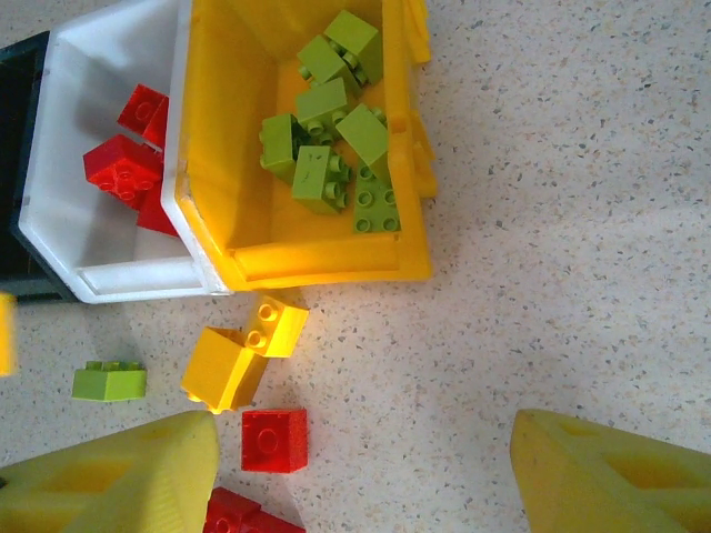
Question: Someone told to hand over the right one of the lone light green brick @ 109,381 and the lone red brick @ 274,440, as seen in this photo, gives the lone light green brick @ 109,381. Was that wrong?
Answer: Yes.

Question: Which would survive longer if the image were gradually cropped from the left: the lone light green brick @ 109,381 or the lone red brick @ 274,440?
Answer: The lone red brick.

